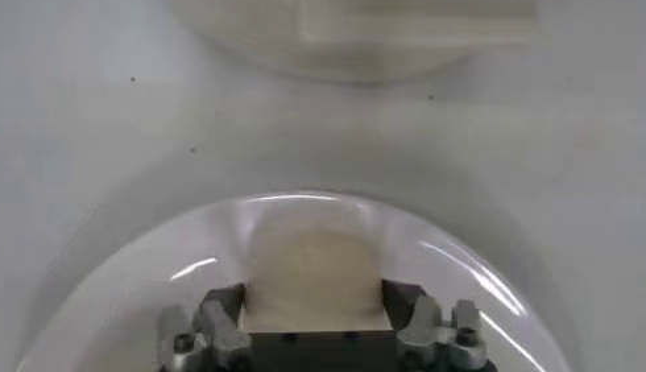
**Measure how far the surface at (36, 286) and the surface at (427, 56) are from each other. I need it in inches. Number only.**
11.0

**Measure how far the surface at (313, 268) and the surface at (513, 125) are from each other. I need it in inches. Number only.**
6.3

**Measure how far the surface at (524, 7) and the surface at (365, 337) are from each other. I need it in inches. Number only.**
9.9

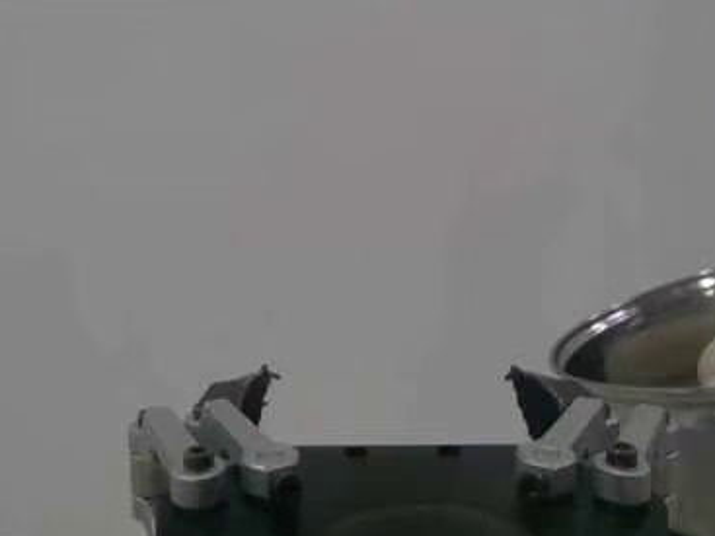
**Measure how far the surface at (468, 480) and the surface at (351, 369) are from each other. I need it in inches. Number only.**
18.7

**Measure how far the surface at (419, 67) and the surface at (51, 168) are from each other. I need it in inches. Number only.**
14.5

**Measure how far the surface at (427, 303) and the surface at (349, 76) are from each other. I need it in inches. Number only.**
9.3

